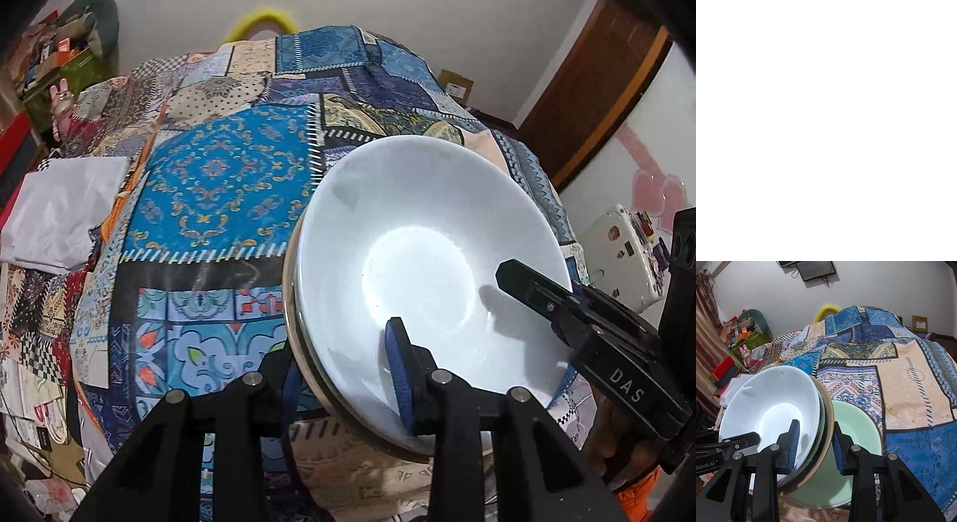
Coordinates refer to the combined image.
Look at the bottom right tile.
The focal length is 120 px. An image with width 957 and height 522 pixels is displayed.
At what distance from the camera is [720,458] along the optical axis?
0.235 feet

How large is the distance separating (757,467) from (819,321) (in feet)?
5.571

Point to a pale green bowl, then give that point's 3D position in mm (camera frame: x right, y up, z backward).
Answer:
(855, 433), at (49, -69, -194)

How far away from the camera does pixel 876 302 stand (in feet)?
3.767

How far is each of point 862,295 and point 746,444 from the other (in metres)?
1.672

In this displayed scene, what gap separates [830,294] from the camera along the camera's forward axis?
117.0 centimetres

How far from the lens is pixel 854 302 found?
1.211 m

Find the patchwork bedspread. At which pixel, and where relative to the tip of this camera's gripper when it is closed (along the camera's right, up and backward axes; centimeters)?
(907, 385), offset (19.8, 5.4, -11.2)

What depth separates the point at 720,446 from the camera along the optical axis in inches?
3.27

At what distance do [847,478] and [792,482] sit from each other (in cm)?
10.8

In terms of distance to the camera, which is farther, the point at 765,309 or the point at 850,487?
the point at 765,309

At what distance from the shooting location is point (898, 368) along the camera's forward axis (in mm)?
281

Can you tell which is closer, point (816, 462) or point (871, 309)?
point (816, 462)

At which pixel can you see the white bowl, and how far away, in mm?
[774, 409], 165 mm

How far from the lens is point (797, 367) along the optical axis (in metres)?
0.429

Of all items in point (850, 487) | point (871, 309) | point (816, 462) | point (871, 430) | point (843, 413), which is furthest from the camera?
point (871, 309)

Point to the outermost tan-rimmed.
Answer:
(829, 419)

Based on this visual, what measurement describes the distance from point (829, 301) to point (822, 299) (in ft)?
0.315

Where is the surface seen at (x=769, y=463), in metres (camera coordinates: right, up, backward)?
(-0.032, -0.042, -0.057)

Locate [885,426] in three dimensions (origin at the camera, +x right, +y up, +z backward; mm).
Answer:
(108, -61, -200)

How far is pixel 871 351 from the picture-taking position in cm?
34.9
